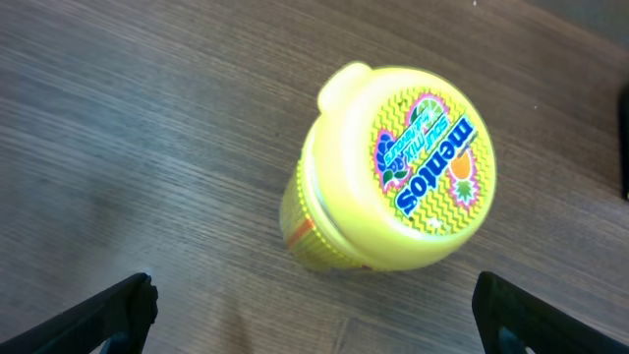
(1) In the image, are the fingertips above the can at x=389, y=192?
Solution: no
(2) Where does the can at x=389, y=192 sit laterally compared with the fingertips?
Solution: right 0.018 m
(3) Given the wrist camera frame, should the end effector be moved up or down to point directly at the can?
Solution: up
